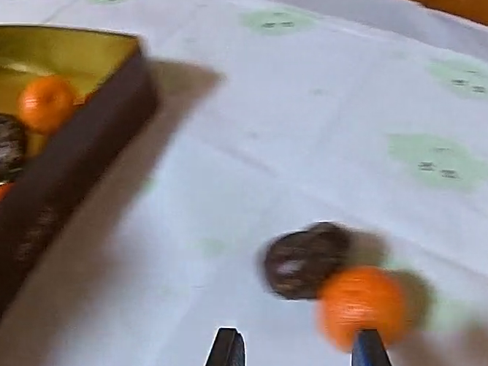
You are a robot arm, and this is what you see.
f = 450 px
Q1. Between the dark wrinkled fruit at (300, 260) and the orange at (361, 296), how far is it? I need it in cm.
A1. 3 centimetres

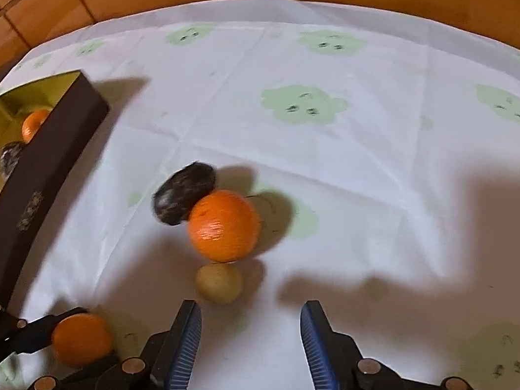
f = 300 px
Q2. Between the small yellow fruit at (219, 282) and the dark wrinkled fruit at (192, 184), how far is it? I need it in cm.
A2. 6 centimetres

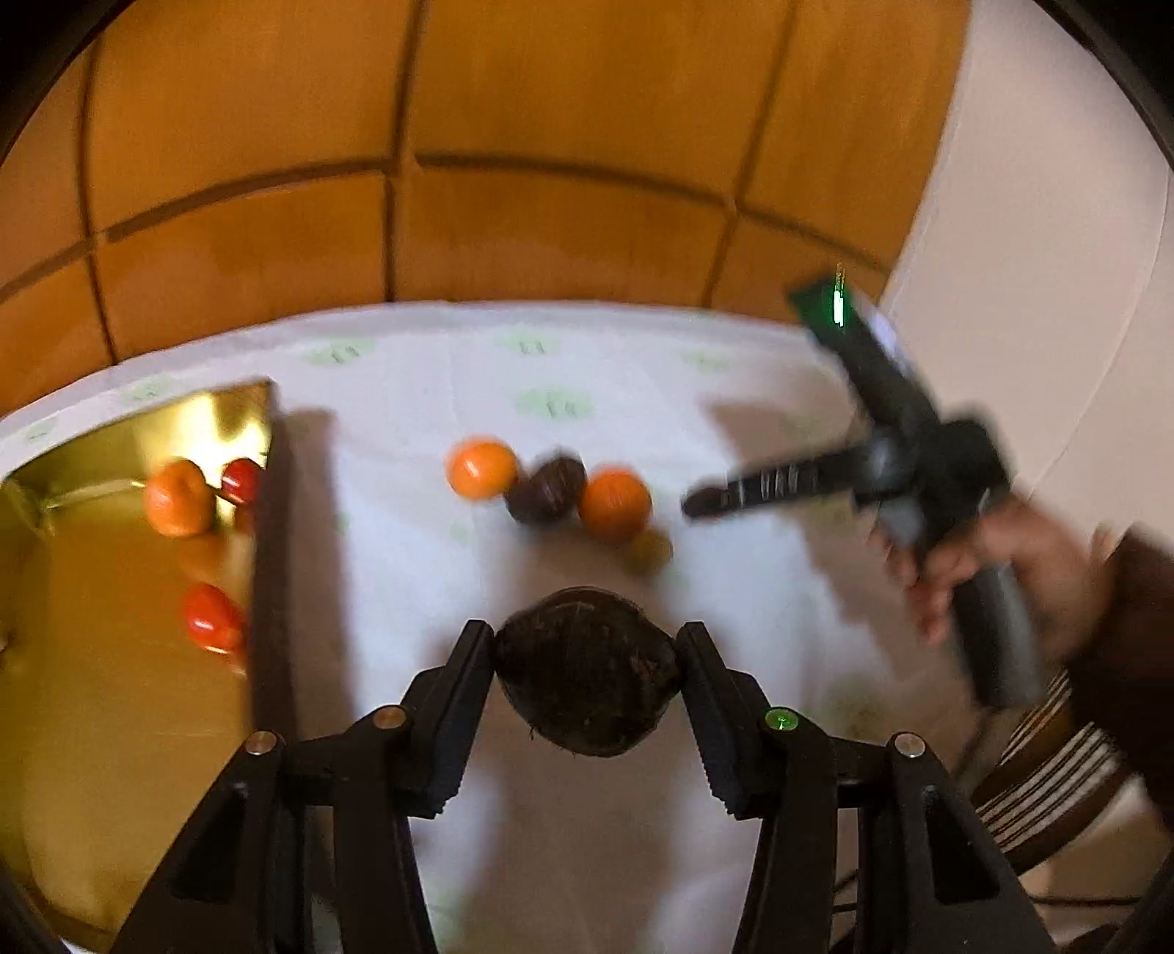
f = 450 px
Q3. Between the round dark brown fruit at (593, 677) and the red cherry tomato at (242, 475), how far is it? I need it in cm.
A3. 21 centimetres

